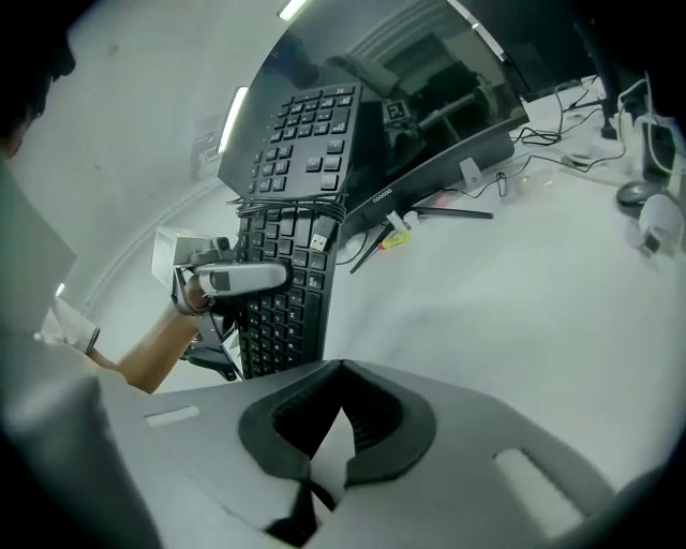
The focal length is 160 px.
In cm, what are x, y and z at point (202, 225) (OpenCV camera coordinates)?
(-277.4, -101.2, 251.0)

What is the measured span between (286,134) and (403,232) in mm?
309

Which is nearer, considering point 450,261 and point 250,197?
point 250,197

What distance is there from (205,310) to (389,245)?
0.37m

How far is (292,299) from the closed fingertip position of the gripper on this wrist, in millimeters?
81

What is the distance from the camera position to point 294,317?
0.17 meters

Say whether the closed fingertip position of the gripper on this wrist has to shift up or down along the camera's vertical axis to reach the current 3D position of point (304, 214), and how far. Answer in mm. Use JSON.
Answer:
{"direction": "up", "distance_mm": 115}

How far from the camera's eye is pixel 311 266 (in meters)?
0.16

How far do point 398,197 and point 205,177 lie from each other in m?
3.95

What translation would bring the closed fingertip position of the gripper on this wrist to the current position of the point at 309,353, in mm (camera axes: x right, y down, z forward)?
(-31, 32, 62)

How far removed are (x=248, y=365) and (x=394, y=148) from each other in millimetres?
419

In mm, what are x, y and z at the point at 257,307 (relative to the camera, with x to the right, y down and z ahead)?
(-103, 36, 180)

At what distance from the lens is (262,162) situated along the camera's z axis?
159mm

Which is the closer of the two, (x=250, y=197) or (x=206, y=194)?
(x=250, y=197)

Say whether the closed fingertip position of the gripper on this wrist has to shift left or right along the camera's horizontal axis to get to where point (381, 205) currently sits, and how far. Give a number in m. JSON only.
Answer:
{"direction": "right", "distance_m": 0.093}

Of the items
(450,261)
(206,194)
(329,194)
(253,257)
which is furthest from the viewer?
(206,194)

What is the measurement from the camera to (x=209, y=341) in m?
0.17

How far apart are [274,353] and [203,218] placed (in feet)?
12.50

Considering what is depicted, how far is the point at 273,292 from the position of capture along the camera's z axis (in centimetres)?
17.1

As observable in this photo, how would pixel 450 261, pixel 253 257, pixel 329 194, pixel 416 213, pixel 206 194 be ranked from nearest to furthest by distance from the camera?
pixel 329 194 < pixel 253 257 < pixel 450 261 < pixel 416 213 < pixel 206 194

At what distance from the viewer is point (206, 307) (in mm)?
160

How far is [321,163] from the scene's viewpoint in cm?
13.9

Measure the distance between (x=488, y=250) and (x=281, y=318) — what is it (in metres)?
0.28

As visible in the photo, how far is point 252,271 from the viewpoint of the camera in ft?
0.48

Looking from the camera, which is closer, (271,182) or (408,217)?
(271,182)

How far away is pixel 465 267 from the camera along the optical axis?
195mm

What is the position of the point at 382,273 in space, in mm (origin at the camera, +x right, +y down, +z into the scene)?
(82, -7, 336)
